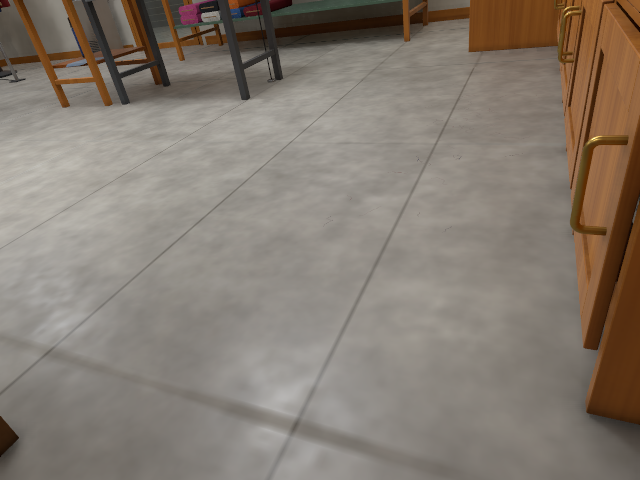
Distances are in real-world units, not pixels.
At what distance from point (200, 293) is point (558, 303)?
0.77 metres

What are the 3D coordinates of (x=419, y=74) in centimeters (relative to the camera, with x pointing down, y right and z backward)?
(-93.1, 56.0, -247.4)

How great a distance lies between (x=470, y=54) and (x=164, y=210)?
2.17 m

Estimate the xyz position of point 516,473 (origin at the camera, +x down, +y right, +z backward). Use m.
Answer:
(0.317, 0.267, -0.597)

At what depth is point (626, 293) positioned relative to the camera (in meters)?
0.53

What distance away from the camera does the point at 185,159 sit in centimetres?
185.7

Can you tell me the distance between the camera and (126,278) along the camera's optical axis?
3.769 feet

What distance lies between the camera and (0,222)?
1.58 metres

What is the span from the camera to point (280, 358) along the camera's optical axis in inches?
32.87

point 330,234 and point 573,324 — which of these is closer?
point 573,324

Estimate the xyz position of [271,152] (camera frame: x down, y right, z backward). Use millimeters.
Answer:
(-353, -196, -1776)

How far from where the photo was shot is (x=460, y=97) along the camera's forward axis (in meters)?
2.01

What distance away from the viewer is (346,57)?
319.5 cm

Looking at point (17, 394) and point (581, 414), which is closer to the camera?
point (581, 414)

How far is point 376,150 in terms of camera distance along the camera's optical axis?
1630mm

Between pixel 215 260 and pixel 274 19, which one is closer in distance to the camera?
pixel 215 260

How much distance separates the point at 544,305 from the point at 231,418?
617mm

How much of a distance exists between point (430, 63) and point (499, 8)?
0.48 meters

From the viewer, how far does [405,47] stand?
3184mm

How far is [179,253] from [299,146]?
770mm

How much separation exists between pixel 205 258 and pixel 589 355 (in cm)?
88.6

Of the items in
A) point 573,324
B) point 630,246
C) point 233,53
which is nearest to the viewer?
point 630,246

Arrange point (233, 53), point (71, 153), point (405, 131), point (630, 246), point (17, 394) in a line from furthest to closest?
1. point (233, 53)
2. point (71, 153)
3. point (405, 131)
4. point (17, 394)
5. point (630, 246)
